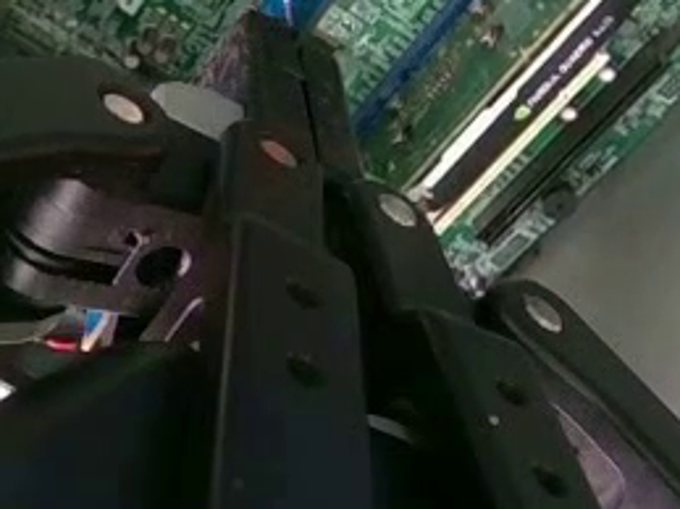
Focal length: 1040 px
What distance is the expansion card located at (518, 59) from the camera at? Use m. Answer: 0.28 m
Farther one, the surface at (376, 434) or the surface at (678, 379)? Answer: The surface at (678, 379)
What's farther from the viewpoint: the surface at (182, 415) or the surface at (53, 255)? Answer: The surface at (53, 255)
Estimate how far the surface at (431, 276) lies from the expansion card located at (518, 59) in the physical scene. Use m. Answer: 0.17 m
Next, the distance between the surface at (678, 379) and the surface at (376, 434). Use m. Answer: 0.22 m
Could you estimate how far the surface at (258, 347) is from the camera? Use m. Answer: 0.08 m
